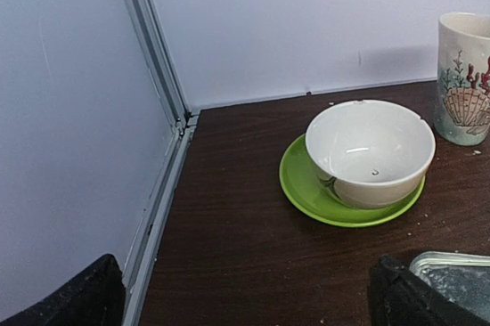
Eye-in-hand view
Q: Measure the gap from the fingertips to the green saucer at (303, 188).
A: Roughly 20.4 cm
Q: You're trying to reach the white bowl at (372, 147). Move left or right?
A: Right
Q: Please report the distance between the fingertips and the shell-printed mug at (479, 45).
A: Roughly 28.9 cm
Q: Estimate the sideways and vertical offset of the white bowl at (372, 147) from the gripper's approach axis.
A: Right 13.2 cm, then down 5.8 cm
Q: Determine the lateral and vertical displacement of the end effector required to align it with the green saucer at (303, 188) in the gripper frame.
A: Right 5.7 cm, then down 9.3 cm
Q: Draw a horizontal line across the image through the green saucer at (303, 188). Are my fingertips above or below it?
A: Below
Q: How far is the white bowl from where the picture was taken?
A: Roughly 29.1 cm
